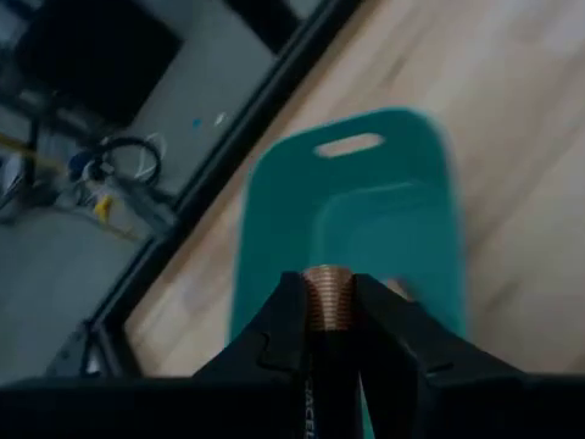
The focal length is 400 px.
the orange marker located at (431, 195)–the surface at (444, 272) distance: orange marker not found
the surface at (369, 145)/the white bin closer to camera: not in view
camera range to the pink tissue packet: no pink tissue packet in view
the copper-ended battery located at (326, 296) → the surface at (28, 305) length: 266.6 centimeters
